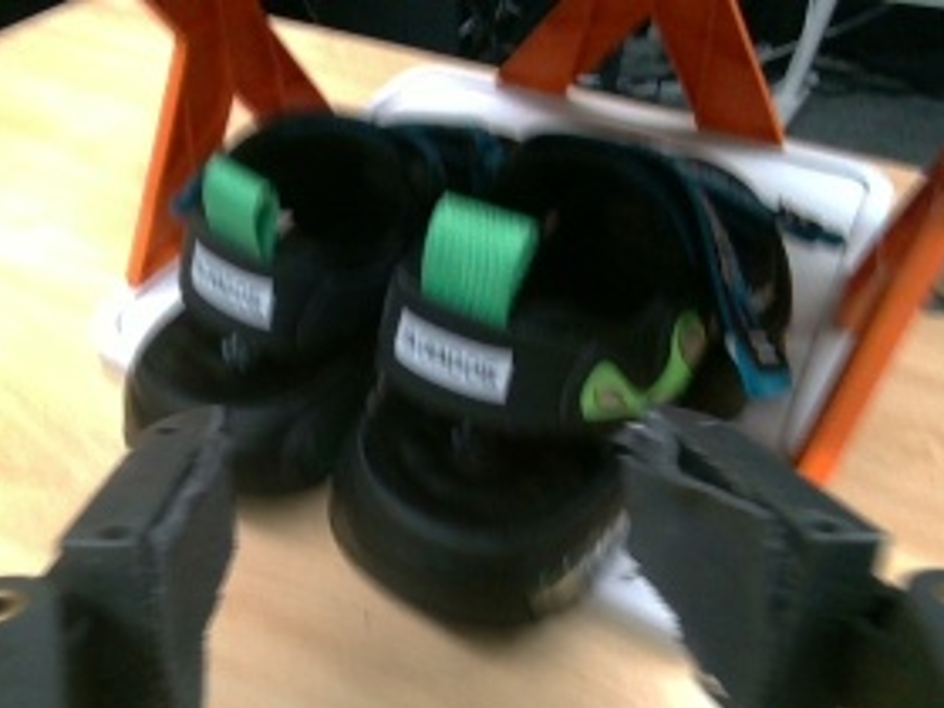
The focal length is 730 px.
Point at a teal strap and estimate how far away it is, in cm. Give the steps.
Position in the image: (237, 203)
Opposite edges: (241, 166), (241, 251)
Apparent span = 251 - 166 = 85 px
Actual span: about 2.0 cm
Distance from the camera = focal length * actual span / apparent span = 730 * 2.0 / 85 = 17.2 cm
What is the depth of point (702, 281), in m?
0.178
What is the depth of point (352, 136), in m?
0.190
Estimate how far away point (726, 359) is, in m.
0.187
